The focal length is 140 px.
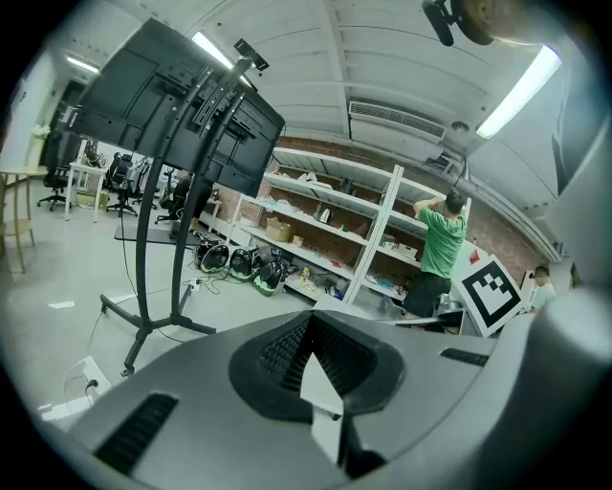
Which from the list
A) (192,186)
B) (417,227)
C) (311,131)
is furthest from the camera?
(311,131)

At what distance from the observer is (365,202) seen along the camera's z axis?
1.53m

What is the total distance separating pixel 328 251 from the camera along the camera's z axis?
231.1 cm

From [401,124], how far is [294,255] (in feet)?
7.82

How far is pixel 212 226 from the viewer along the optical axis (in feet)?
9.75

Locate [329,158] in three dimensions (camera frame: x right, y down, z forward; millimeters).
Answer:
(284, -1051, 1674)

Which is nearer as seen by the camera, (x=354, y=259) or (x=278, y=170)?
(x=354, y=259)

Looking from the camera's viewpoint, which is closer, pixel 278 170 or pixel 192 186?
pixel 192 186

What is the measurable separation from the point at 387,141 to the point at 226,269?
2938 millimetres

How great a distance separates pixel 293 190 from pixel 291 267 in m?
1.33

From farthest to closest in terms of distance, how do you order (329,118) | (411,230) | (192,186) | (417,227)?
(329,118) > (411,230) > (417,227) > (192,186)

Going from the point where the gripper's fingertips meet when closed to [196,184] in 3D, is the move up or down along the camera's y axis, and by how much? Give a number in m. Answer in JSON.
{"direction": "up", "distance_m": 0.328}

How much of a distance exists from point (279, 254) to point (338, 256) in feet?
3.14

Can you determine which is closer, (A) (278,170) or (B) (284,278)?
(B) (284,278)

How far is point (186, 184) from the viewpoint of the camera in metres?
2.19

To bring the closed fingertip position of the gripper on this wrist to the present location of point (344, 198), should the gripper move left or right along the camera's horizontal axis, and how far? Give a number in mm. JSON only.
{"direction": "right", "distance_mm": 431}

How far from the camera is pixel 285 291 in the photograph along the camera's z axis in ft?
6.01

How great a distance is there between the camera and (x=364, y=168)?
1538 mm

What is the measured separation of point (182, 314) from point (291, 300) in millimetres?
1199

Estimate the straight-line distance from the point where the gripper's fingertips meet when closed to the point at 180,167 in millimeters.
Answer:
865

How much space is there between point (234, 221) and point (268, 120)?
163.5cm

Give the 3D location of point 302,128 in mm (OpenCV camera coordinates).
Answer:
(-90, -2278, 2487)

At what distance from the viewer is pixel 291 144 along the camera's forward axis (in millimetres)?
2539

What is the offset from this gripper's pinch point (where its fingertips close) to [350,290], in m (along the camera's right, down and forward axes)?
(0.489, 0.515, 1.454)

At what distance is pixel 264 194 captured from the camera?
2.68 m

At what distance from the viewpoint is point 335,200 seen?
6.531 feet

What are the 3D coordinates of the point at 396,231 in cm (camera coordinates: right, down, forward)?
(134.9, -14.8, 197.2)
